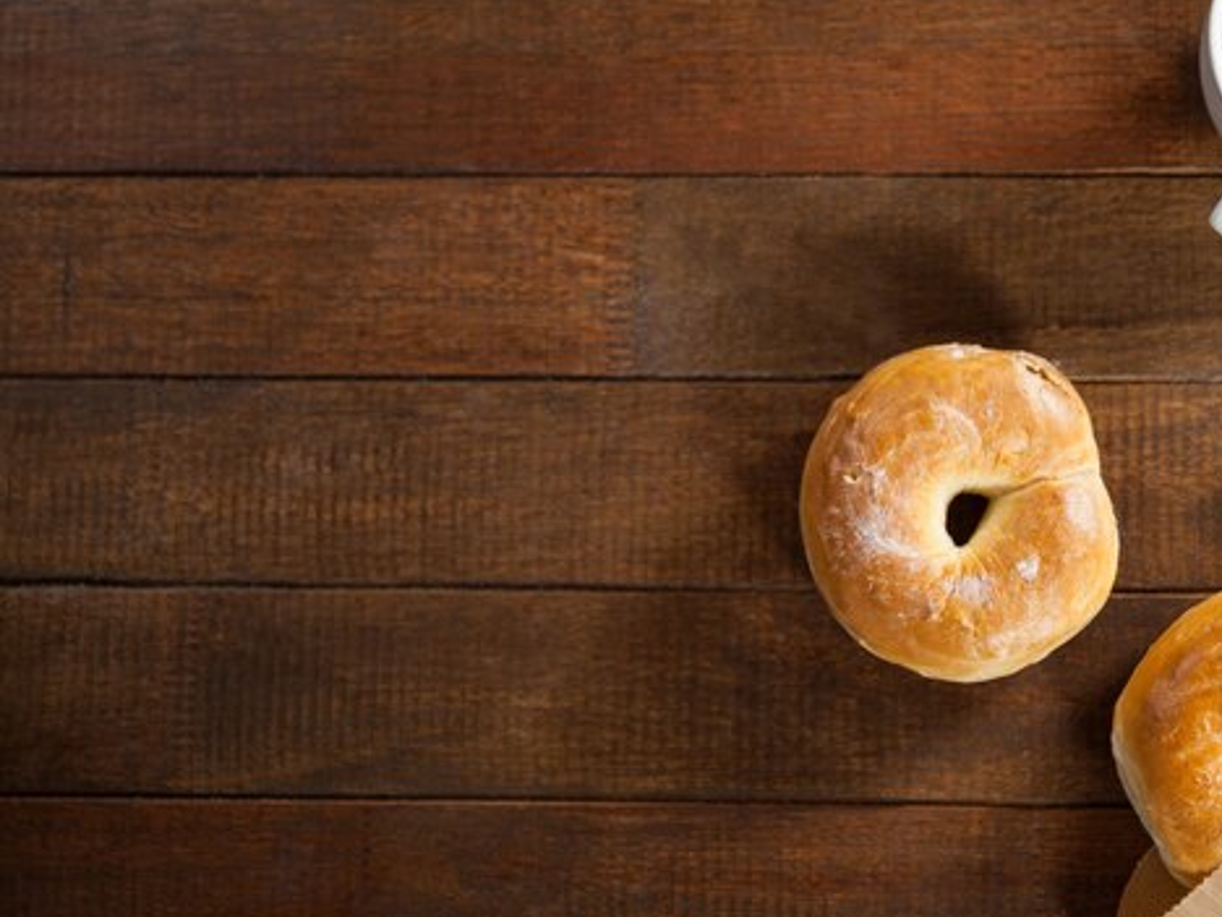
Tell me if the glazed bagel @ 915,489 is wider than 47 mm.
yes
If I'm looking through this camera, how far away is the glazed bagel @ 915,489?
0.742 m
